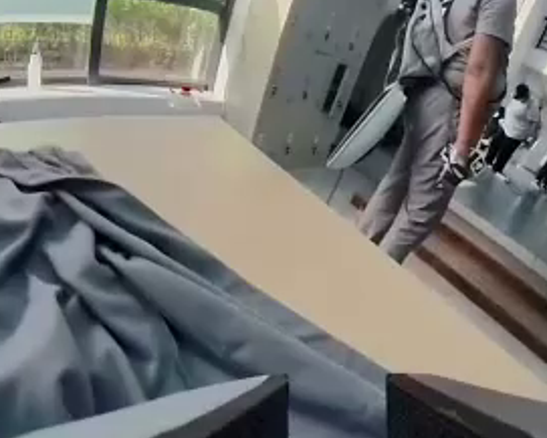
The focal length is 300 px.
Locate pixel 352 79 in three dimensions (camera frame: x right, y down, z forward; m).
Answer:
(0.598, -1.123, 2.253)

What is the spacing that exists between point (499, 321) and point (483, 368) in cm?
158.7

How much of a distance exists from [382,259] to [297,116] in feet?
6.24

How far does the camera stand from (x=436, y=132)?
1.00 meters

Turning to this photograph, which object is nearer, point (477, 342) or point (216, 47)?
point (477, 342)

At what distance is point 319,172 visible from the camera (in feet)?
8.41

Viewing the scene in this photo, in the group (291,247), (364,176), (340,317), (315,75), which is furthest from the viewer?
(364,176)

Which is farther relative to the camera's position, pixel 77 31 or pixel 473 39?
pixel 77 31

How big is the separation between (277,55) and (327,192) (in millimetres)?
1057

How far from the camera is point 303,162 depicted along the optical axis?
8.206 feet

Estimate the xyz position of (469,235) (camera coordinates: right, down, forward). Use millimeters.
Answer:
(1338, 107, 1814)

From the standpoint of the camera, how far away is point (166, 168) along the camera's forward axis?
528mm

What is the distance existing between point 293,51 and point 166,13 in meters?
0.97

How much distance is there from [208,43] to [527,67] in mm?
6618

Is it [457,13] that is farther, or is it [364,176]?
[364,176]

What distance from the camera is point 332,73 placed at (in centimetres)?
210.3

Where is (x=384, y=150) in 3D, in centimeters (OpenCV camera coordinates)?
(109.9, -70.4, 287.8)

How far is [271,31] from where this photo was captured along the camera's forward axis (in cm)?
175.5

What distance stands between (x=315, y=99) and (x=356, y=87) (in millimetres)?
758

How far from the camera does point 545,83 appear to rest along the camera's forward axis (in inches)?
175.39

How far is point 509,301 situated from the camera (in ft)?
4.79

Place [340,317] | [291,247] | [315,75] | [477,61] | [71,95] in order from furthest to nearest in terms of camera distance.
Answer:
[315,75], [71,95], [477,61], [291,247], [340,317]

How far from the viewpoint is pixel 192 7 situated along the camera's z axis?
1975mm
